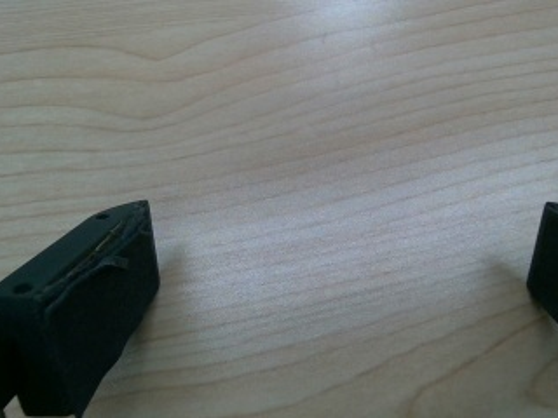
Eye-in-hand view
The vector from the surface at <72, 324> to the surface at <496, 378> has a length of 0.09 m.
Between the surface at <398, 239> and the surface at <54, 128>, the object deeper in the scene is the surface at <54, 128>.
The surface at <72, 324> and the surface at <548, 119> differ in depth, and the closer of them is the surface at <72, 324>.
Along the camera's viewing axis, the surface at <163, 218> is 0.10 m out.
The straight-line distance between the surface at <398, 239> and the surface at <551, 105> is 0.07 m.
